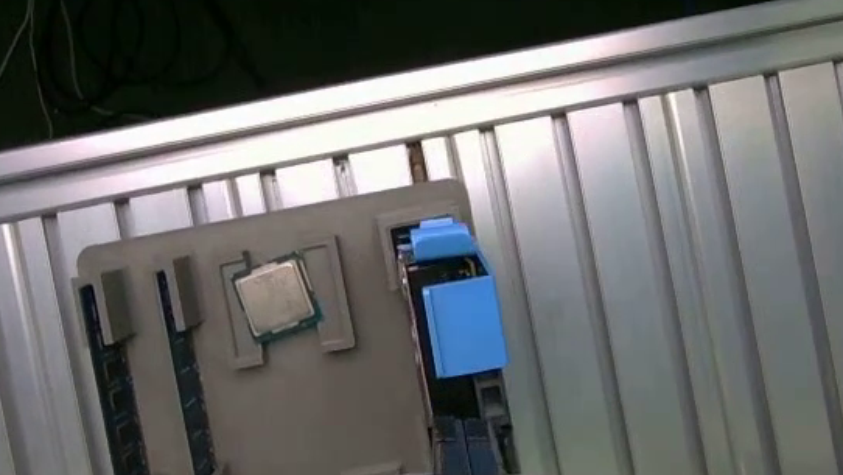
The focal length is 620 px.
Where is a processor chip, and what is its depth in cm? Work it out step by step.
Position in the image: (274, 290)
Opposite edges: (243, 309), (310, 286)
Span in the image = sqrt((310 - 243)**2 + (309 - 286)**2) = 71 px
Physical span ~ 3.6 cm
Distance = focal length * physical span / span in the image = 620 * 3.6 / 71 = 31.4 cm
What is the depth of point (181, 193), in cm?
32.8
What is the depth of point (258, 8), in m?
1.138
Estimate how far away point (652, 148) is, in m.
0.333
